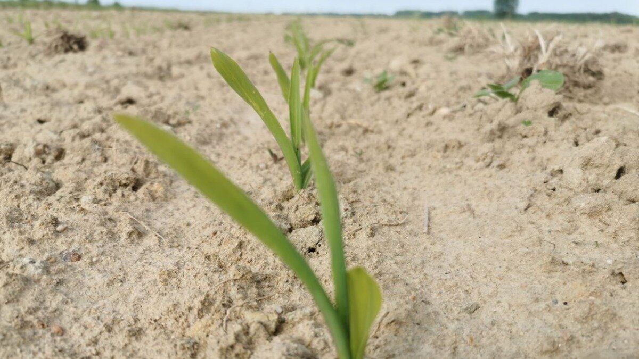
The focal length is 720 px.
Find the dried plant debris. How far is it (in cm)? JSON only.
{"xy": [554, 59], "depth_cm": 90.0}
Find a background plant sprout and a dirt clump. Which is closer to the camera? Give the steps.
Background plant sprout: pixel (505, 88), depth ≈ 84.2 cm
Dirt clump: pixel (65, 42), depth ≈ 123.0 cm
Comparison: 84.2 < 123.0
Closer: background plant sprout
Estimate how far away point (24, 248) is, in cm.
61.4
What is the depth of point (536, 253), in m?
0.621
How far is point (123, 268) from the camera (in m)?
0.613
